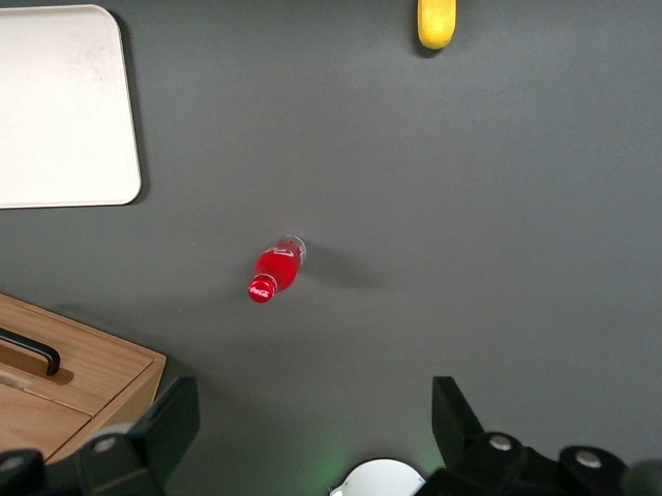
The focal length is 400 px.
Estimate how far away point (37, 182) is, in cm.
60.0
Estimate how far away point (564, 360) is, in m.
0.642
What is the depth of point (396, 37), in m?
0.542
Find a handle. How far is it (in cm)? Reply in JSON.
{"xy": [31, 345], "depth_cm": 51.8}
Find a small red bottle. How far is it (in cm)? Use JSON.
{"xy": [276, 266], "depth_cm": 48.3}
